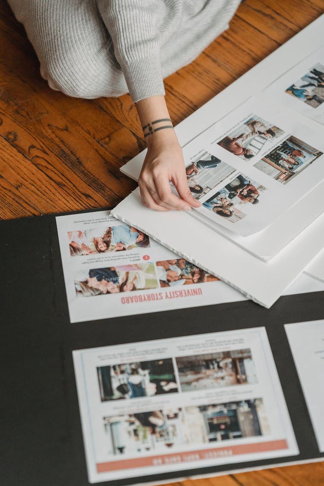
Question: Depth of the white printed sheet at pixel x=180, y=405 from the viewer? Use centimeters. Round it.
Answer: Somewhere near 103 centimeters.

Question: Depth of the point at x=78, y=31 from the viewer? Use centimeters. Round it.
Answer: Somewhere near 123 centimeters.

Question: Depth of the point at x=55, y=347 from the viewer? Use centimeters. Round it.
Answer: Somewhere near 107 centimeters.

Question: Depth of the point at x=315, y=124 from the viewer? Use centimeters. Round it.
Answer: Somewhere near 130 centimeters.

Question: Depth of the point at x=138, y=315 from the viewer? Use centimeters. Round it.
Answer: Somewhere near 110 centimeters.

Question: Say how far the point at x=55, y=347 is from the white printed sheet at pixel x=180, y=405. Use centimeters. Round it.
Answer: It's about 20 centimeters.

